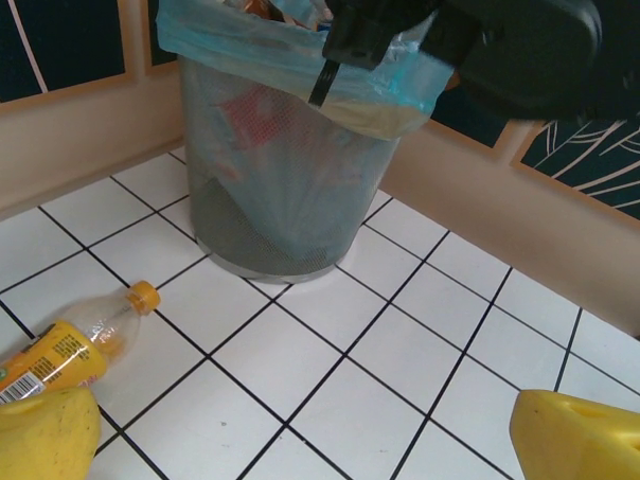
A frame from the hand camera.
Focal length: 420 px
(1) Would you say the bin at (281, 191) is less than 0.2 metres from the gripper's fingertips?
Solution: No
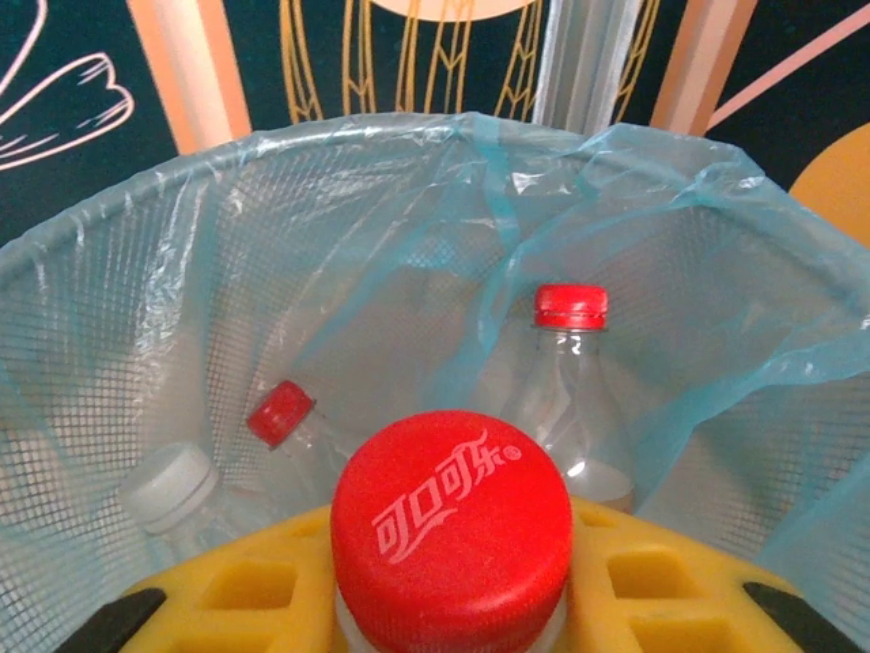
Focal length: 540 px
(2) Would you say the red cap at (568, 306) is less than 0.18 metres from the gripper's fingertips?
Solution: Yes
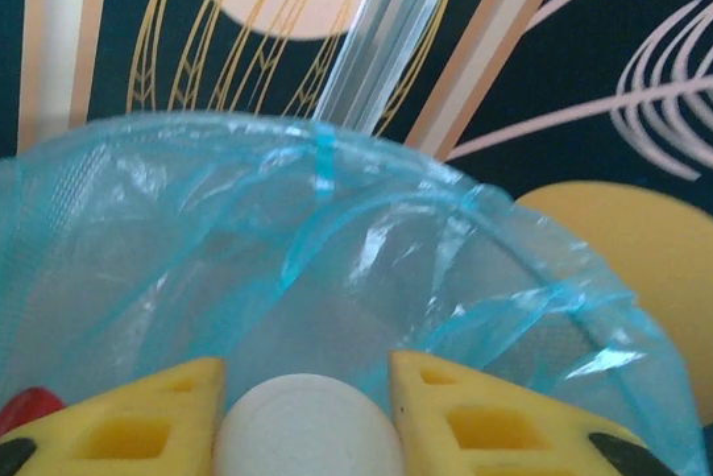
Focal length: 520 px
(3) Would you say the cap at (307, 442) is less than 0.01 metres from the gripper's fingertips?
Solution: No
